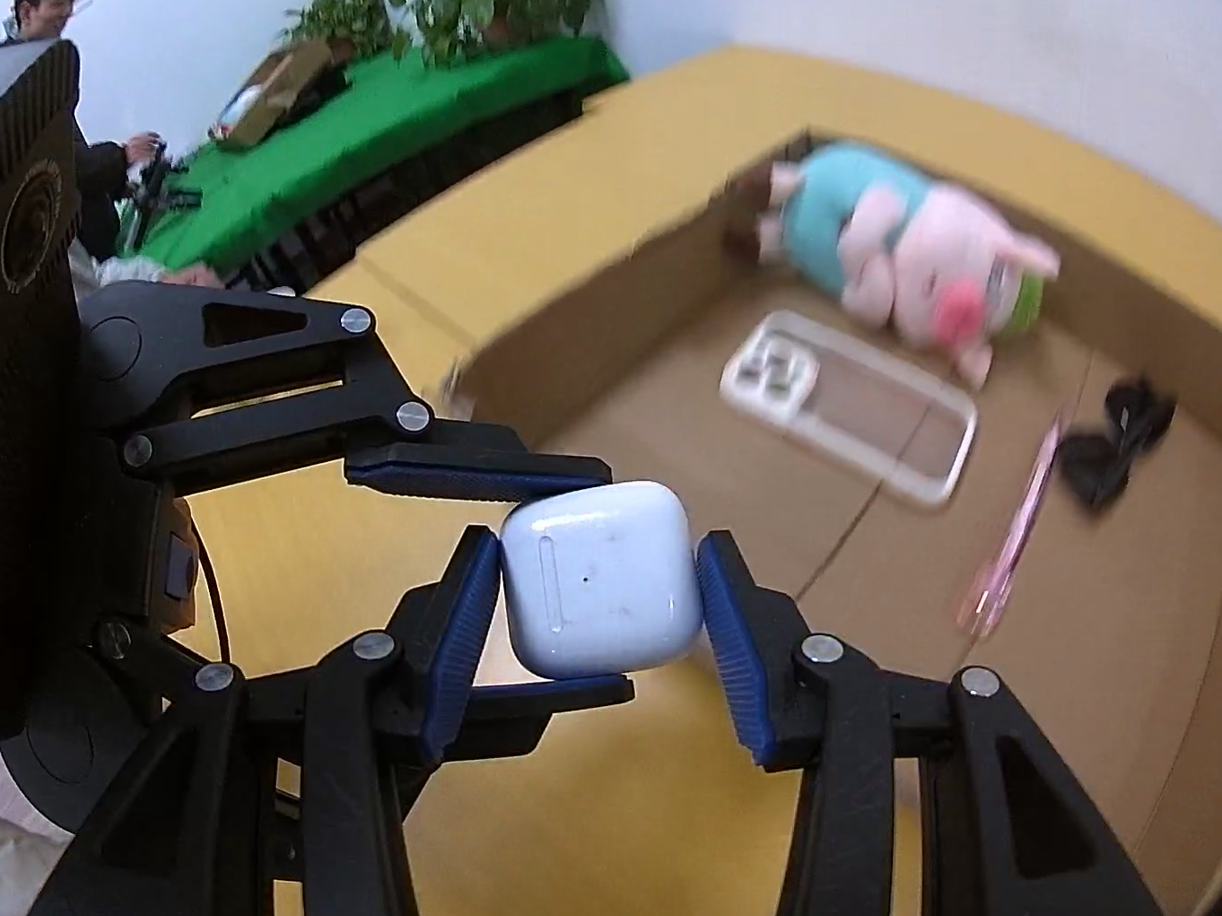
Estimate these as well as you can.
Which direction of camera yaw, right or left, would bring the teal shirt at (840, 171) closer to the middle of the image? Right
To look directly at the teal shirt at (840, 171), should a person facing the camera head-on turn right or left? Left
